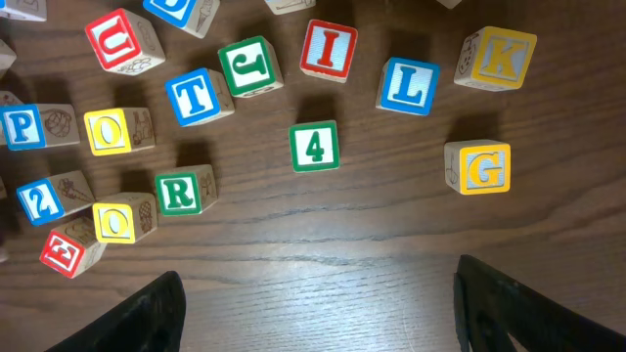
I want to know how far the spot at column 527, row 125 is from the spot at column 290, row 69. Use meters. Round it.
The distance is about 0.17 m.
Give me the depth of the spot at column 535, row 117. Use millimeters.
I'd say 214 mm.
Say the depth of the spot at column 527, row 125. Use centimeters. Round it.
It's roughly 22 cm from the lens.
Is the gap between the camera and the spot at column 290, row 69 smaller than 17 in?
Yep
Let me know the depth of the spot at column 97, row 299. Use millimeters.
276 mm.
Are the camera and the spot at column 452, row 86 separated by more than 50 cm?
Nope
